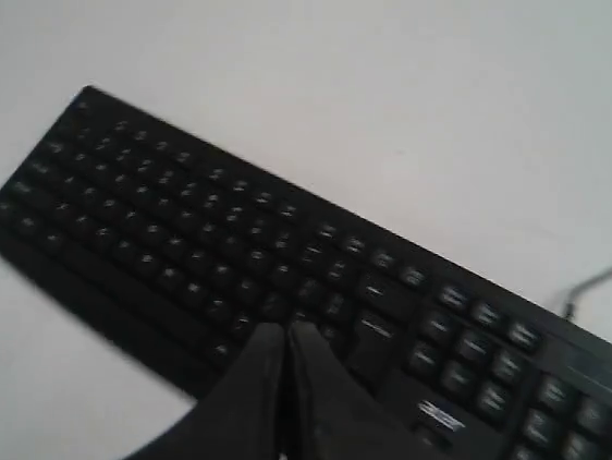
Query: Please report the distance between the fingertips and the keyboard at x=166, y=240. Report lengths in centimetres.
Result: 24.2 centimetres.
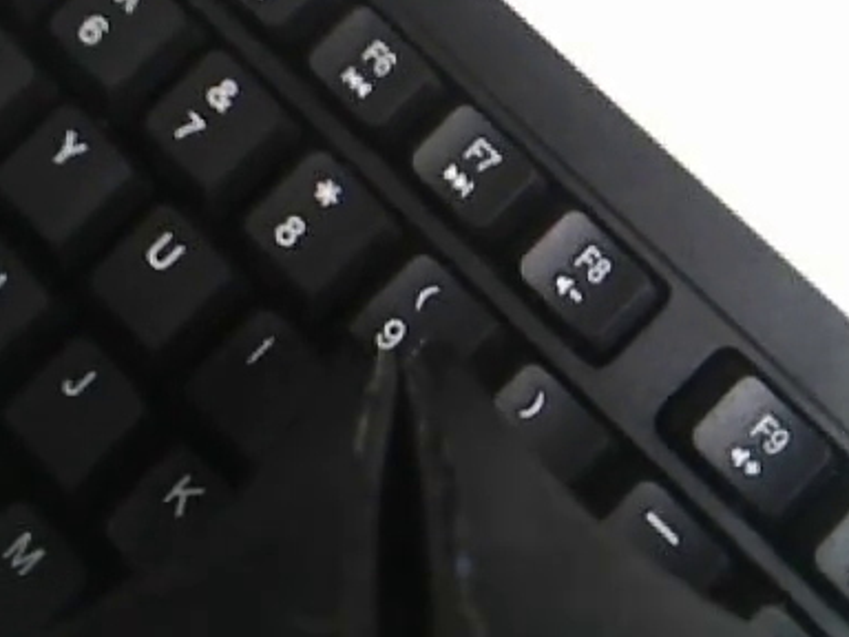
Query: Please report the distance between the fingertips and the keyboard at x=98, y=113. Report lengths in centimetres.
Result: 6.3 centimetres.
